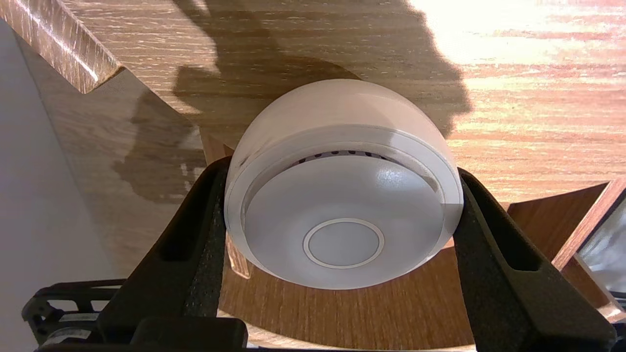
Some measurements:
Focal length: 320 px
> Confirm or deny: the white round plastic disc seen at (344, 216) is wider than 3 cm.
Yes
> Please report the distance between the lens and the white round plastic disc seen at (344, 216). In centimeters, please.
10.3
